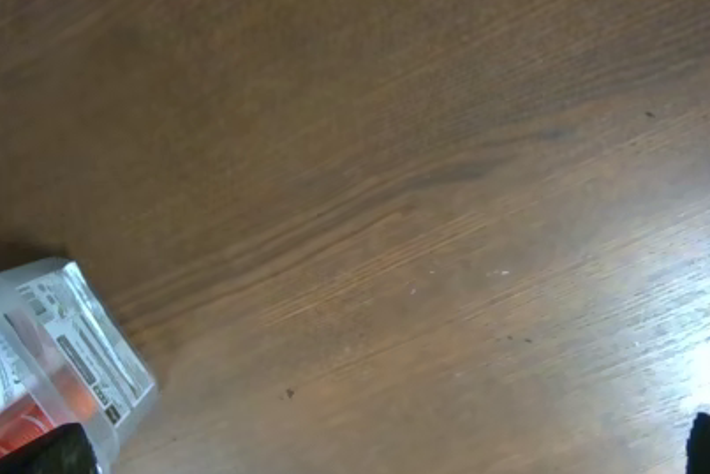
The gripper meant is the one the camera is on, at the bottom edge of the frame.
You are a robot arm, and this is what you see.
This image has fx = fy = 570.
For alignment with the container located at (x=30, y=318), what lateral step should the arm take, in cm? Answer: 17.2 to the left
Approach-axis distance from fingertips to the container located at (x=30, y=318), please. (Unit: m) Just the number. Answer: 0.173
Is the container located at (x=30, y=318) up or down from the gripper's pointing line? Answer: down
